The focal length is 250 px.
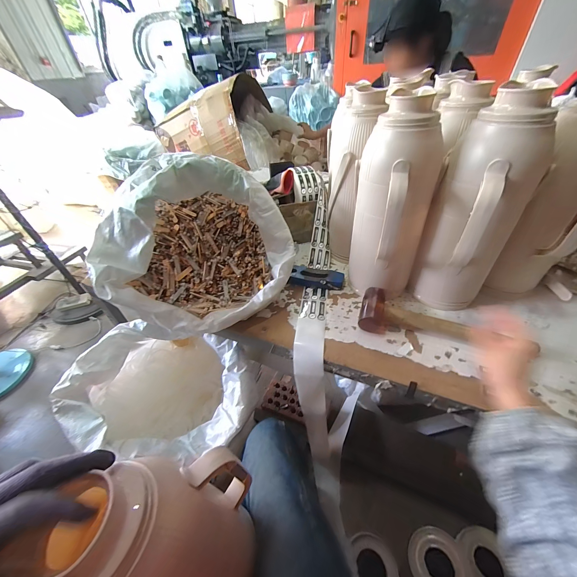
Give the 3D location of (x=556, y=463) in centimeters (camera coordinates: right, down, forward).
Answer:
(25.7, 16.8, 23.8)

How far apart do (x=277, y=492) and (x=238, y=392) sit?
0.199 metres

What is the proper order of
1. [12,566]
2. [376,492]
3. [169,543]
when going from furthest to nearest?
[376,492] > [169,543] > [12,566]

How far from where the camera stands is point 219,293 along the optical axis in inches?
22.50

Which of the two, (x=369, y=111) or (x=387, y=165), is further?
(x=369, y=111)

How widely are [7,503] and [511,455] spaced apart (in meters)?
0.447

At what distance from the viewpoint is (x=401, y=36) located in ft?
3.432

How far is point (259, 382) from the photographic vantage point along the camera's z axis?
1077mm

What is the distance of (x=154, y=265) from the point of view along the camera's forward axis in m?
0.565

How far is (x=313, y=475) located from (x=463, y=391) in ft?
2.125

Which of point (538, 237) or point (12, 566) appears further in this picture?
point (538, 237)

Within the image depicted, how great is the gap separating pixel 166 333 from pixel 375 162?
0.603 metres

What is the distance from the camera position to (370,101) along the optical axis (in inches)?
18.80

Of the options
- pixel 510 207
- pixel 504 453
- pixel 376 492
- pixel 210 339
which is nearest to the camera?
pixel 504 453

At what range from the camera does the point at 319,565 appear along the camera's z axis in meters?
0.362

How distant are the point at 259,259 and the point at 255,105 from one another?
1660 mm

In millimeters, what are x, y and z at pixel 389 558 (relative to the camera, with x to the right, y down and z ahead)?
(262, 705, 647)

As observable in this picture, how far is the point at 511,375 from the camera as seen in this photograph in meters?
0.314

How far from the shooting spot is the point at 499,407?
0.312 m

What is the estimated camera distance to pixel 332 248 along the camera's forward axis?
0.701 m

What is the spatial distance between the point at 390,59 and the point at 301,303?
1261mm

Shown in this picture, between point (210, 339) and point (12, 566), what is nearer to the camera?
point (12, 566)

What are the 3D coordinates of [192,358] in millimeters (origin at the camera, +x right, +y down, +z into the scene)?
(-270, 196, 695)
